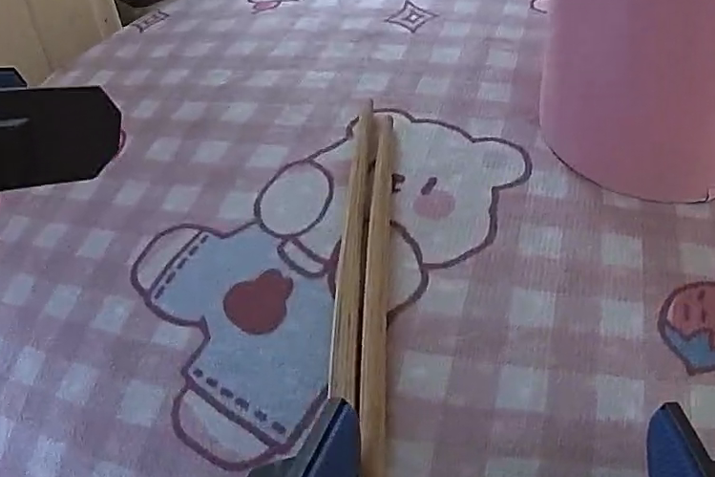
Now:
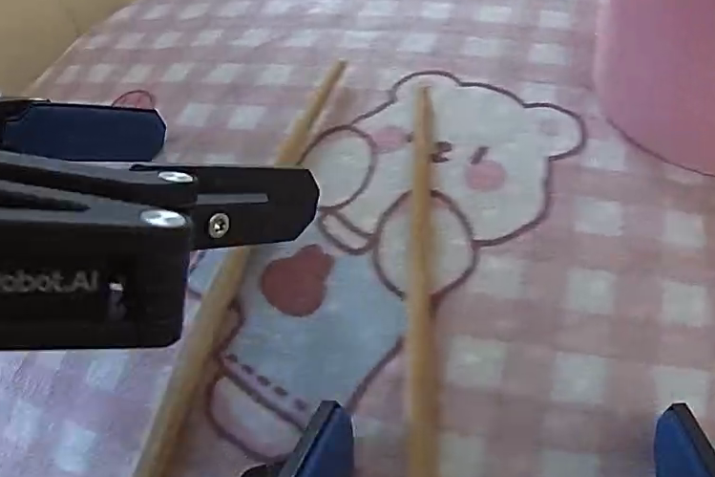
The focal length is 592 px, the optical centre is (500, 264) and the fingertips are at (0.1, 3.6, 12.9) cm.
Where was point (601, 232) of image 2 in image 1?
[544, 255]
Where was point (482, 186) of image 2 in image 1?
[432, 214]
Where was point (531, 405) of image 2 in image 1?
[477, 414]
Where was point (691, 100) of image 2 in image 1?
[628, 130]
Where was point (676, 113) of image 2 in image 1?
[615, 143]
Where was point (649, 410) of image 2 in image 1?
[591, 416]
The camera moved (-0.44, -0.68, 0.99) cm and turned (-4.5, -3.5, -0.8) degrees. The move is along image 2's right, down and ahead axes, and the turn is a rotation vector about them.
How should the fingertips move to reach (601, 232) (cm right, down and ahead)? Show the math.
In image 1: (544, 255)
Lens distortion: small
Without the rotation = (544, 255) rotated by (4.5, 3.5, 0.8) degrees = (581, 209)
Parallax in y = 209 - 232 = -23 px
Pixels from centre = 209 - 264 = -55 px
Depth = (focal length × move down - pixels from centre × move ahead) / parallax = (592 × (-0.68) - (-55) × 0.99) / (-23) = (-402.56 - (-54.45)) / (-23) = -348.11 / (-23) = 15.1 cm
Right of the camera = (x - centre x) × depth / focal length = (601 - 500) × 15.1 / 592 = 2.6 cm
Down from the camera = (y - centre y) × depth / focal length = (232 - 264) × 15.1 / 592 = -0.8 cm
From the fingertips = (right, down, depth) - fingertips = (2.6, -0.8, 15.1) - (0.1, 3.6, 12.9) = (2.5, -4.4, 2.2) cm
Between the fingers? no
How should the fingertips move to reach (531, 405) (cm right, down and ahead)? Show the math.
In image 1: (477, 414)
Lens distortion: small
Without the rotation = (477, 414) rotated by (4.5, 3.5, 0.8) degrees = (512, 365)
Parallax in y = 365 - 405 = -40 px
Pixels from centre = 365 - 264 = 101 px
Depth = (focal length × move down - pixels from centre × move ahead) / parallax = (592 × (-0.68) - 101 × 0.99) / (-40) = (-402.56 - 99.99) / (-40) = -502.55 / (-40) = 12.6 cm
Right of the camera = (x - centre x) × depth / focal length = (531 - 500) × 12.6 / 592 = 0.7 cm
Down from the camera = (y - centre y) × depth / focal length = (405 - 264) × 12.6 / 592 = 3.0 cm
From the fingertips = (right, down, depth) - fingertips = (0.7, 3.0, 12.6) - (0.1, 3.6, 12.9) = (0.6, -0.6, -0.3) cm
Between the fingers? yes
